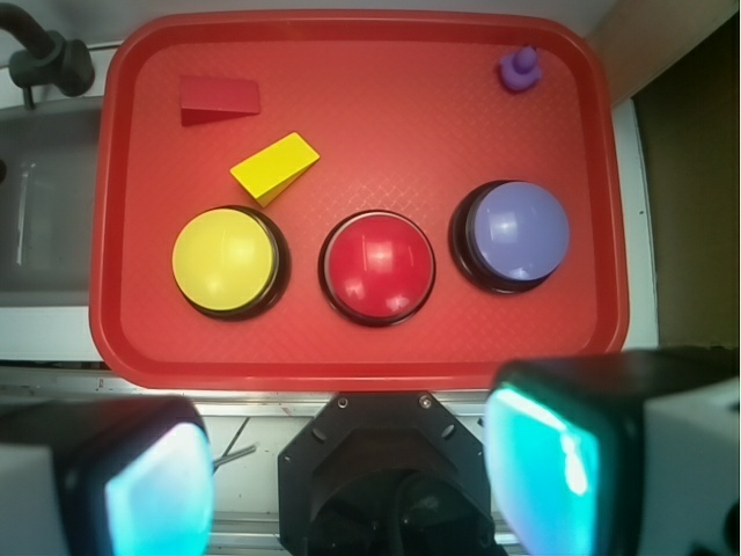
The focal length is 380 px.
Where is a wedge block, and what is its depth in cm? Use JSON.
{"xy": [218, 99], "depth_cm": 29.8}
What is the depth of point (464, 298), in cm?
29.6
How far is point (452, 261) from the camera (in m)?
0.298
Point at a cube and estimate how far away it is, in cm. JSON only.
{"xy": [276, 166], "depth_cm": 28.3}
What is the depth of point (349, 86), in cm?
30.9
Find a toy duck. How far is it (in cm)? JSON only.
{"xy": [520, 71], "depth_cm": 29.7}
